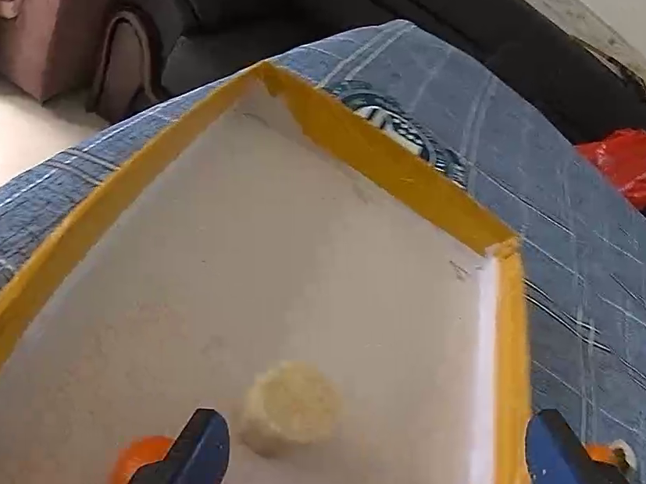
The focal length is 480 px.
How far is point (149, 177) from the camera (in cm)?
21.8
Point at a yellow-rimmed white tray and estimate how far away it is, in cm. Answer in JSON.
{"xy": [505, 371], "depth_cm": 28.0}
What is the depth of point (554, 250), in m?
0.473
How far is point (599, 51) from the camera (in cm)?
148.5
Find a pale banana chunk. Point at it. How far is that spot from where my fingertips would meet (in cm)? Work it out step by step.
Where the fingertips would meet: at (377, 412), depth ≈ 13.1 cm
Pale banana chunk: at (291, 407), depth ≈ 18.0 cm
Forward = object depth - fingertip depth = 18.0 - 13.1 = 4.9 cm
Right of the fingertips ≈ -3.3 cm
Down from the fingertips ≈ 1.1 cm
Total distance = √(forward² + right² + down²) = √(4.9² + (-3.3)² + 1.1²) = 6.0 cm
